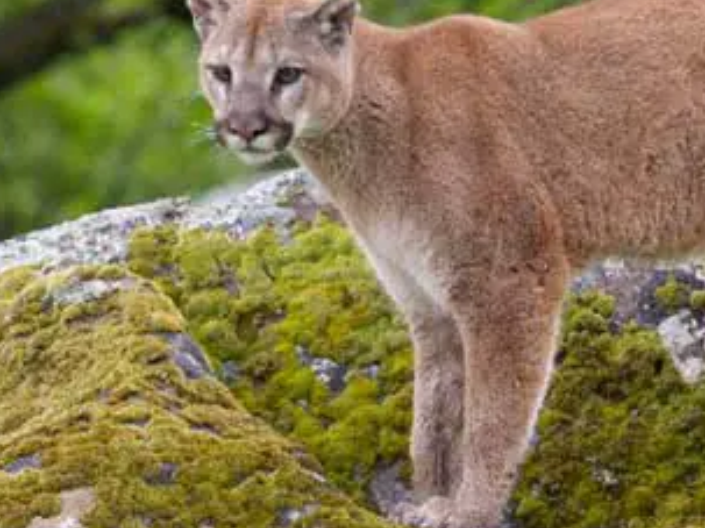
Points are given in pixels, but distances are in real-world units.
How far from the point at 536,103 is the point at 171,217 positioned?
5.83 feet

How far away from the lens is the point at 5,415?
46.1 ft

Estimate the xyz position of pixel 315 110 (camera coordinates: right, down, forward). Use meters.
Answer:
(-0.12, -0.51, 15.45)

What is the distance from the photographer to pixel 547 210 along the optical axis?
15331 millimetres

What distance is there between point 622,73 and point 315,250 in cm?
150

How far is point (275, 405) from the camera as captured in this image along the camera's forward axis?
1534 centimetres

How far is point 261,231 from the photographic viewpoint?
16.8 metres

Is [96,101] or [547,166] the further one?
[96,101]

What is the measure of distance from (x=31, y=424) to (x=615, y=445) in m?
2.21

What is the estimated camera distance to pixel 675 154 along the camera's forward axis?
1547 centimetres

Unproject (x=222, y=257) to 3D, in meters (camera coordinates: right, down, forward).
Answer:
(-0.46, -0.02, 16.44)

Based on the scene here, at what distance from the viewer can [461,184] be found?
50.5 feet

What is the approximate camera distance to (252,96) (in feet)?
50.7

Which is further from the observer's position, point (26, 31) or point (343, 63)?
point (26, 31)

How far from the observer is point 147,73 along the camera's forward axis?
208 ft

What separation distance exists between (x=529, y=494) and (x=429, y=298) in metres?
0.86

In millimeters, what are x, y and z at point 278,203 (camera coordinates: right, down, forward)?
(-276, -225, 17202)

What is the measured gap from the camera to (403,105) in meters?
15.7

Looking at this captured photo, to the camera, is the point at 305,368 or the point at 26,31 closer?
the point at 305,368

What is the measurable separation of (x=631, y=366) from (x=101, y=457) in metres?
2.68

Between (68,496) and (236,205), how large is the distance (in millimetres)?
4212
